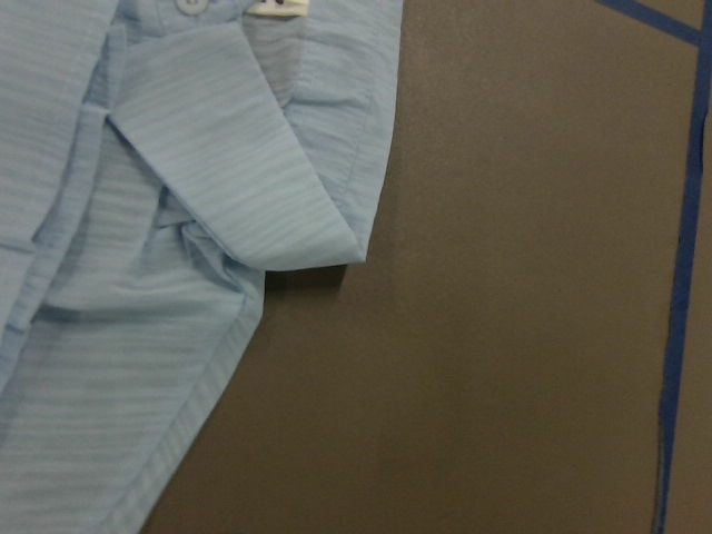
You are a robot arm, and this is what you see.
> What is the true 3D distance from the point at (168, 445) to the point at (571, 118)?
0.225 m
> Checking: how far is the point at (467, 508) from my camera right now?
0.203 m
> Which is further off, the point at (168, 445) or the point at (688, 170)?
the point at (688, 170)
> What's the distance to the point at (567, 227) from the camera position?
0.235 m
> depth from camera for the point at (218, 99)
0.206 m
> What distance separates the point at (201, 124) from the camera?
0.203 m
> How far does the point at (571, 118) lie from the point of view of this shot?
0.246 m
